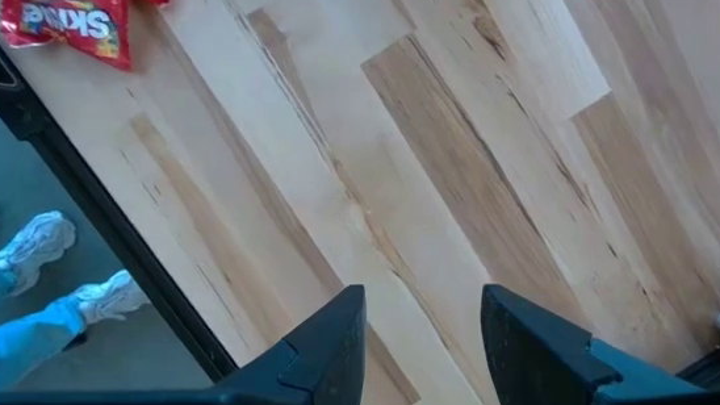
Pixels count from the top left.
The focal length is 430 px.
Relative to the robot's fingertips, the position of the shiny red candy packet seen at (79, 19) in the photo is higher.
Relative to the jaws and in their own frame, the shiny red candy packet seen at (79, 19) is 0.190 m left, 0.084 m up and 0.173 m forward.
